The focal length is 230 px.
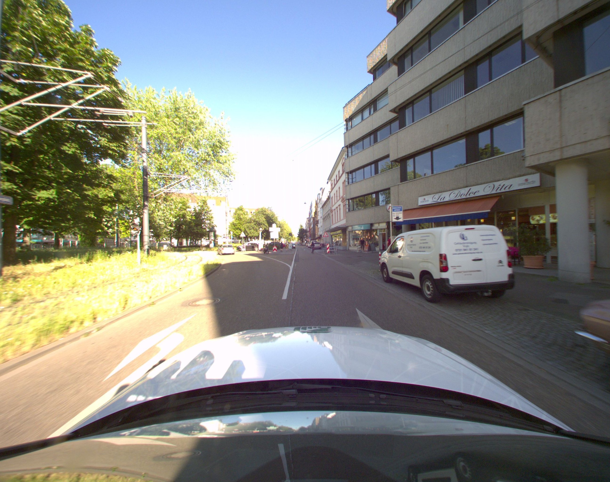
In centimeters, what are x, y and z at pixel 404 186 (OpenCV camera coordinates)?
(679, -374, 1630)

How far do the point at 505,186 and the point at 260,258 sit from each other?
18277 millimetres

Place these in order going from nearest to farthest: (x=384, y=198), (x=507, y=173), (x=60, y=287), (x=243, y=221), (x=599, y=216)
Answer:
(x=60, y=287)
(x=599, y=216)
(x=507, y=173)
(x=384, y=198)
(x=243, y=221)

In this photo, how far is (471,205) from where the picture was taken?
12443 mm

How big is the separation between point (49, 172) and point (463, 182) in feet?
68.3

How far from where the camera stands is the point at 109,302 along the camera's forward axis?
527 centimetres

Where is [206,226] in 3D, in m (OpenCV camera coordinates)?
(-24.42, -3.07, 54.30)

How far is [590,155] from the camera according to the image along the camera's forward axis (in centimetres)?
640

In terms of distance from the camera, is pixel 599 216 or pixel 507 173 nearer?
pixel 599 216

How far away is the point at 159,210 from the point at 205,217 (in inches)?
996

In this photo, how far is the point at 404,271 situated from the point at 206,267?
980cm

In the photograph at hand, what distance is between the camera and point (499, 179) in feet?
37.8

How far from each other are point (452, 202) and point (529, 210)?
4.01 metres

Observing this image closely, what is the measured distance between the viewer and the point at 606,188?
8986 mm

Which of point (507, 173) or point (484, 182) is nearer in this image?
point (507, 173)

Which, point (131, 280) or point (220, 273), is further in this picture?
point (220, 273)

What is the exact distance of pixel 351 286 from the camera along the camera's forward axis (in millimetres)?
7590

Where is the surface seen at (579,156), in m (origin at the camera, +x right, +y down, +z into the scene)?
(7.66, -2.33, 6.46)

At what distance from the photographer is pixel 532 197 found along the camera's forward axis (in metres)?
11.5

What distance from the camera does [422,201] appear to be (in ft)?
50.1

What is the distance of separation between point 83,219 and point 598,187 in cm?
2624

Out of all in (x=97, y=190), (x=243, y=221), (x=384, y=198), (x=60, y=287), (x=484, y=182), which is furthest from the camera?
(x=243, y=221)

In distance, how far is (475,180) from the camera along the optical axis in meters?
12.6
